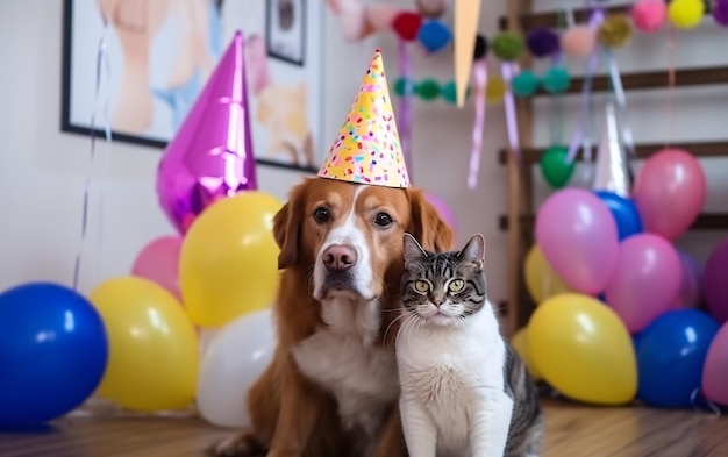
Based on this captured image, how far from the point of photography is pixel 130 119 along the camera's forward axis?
10.3 feet

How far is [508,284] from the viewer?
4.03 metres

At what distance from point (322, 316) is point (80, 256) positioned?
4.70 ft

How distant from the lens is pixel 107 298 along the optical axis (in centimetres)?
260

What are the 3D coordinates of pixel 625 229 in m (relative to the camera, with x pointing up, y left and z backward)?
(0.00, -0.98, -3.29)

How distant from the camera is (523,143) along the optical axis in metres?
4.00

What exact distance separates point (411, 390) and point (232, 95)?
1426mm

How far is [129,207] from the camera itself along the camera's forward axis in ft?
10.4

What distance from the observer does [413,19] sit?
3.88m

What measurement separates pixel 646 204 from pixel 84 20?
2137 mm

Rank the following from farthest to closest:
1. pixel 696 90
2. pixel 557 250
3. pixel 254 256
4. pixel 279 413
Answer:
pixel 696 90
pixel 557 250
pixel 254 256
pixel 279 413

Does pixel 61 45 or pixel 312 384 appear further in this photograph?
pixel 61 45

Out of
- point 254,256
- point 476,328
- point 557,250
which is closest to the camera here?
point 476,328

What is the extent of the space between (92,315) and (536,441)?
1250 mm

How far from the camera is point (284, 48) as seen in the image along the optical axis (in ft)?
12.9

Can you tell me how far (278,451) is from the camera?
1852mm

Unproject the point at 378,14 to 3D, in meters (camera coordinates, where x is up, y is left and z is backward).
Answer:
(0.94, -0.06, -3.85)

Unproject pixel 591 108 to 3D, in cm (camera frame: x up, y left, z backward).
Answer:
(53, -102, -392)

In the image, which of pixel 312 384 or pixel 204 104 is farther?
pixel 204 104

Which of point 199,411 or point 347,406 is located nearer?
point 347,406

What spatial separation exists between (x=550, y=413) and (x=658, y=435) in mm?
506

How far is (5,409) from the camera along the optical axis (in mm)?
2305

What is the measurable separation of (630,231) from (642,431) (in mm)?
1023
